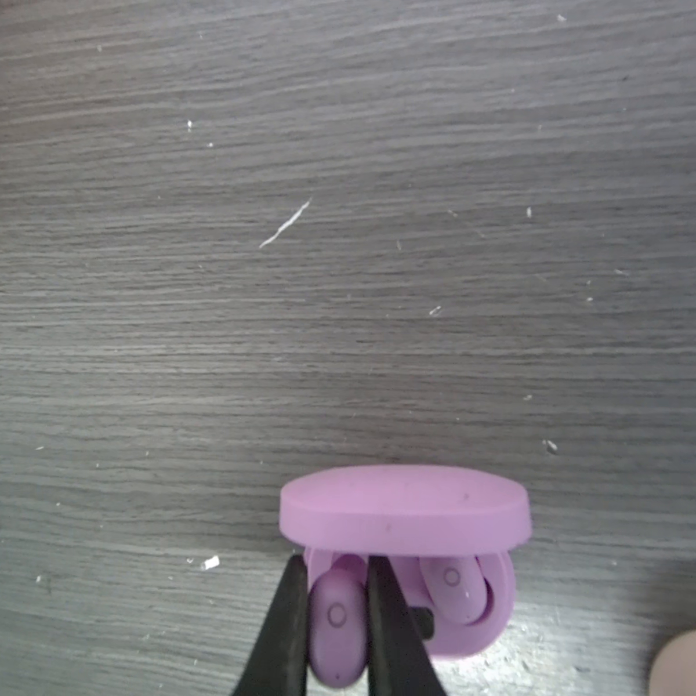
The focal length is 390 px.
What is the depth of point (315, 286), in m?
0.140
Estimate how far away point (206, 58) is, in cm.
15.5
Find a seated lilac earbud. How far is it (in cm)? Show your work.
Location: (453, 576)
Endpoints: (430, 596), (484, 578)
Size in the image = sqrt((484 - 430)**2 + (596 - 578)**2) = 57 px
True size ~ 1.5 cm
Depth = focal length * true size / size in the image = 390 * 1.5 / 57 = 10.3 cm
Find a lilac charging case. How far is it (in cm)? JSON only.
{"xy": [407, 513], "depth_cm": 7.7}
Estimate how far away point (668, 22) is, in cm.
12.6
